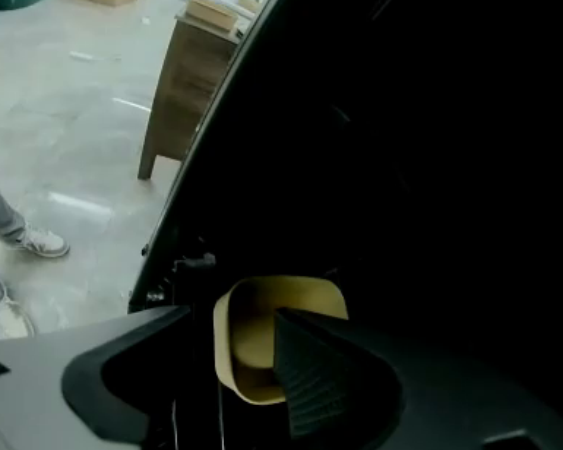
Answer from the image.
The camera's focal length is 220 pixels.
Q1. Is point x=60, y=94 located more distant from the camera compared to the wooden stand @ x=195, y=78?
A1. Yep.

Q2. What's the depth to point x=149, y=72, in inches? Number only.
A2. 49.8

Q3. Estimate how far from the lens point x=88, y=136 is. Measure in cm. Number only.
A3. 80.2

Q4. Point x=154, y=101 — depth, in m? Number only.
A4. 0.592

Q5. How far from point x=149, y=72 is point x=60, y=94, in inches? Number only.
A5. 29.2

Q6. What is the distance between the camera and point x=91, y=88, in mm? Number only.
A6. 893

